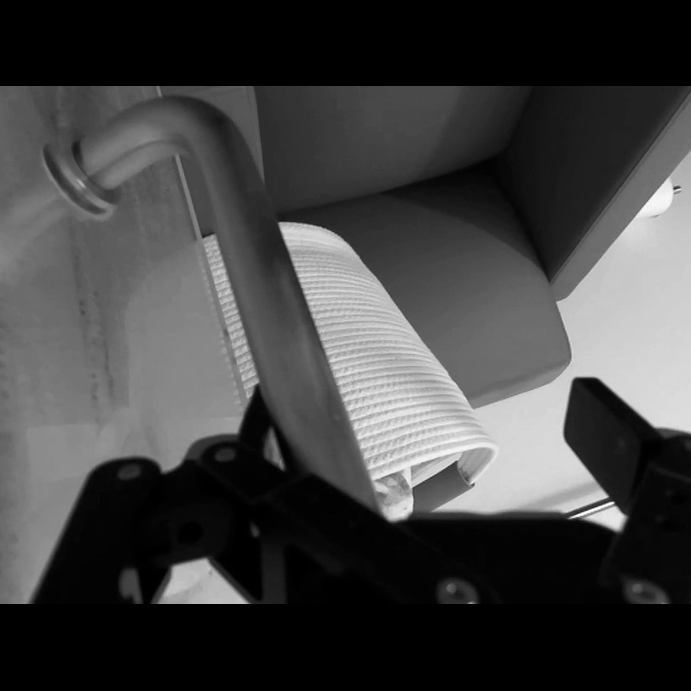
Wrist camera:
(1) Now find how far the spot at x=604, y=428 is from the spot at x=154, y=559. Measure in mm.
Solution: 115 mm.
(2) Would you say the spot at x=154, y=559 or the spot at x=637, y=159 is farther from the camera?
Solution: The spot at x=637, y=159.
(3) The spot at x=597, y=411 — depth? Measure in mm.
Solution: 145 mm.
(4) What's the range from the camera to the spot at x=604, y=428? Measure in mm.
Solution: 142 mm.
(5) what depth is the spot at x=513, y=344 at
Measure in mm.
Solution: 919 mm.
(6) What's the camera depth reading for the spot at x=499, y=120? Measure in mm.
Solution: 918 mm.
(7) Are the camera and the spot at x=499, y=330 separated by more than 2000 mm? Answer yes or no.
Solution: No.
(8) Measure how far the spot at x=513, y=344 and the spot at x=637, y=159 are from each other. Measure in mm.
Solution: 337 mm.
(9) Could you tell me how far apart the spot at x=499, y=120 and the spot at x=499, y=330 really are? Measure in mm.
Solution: 362 mm.
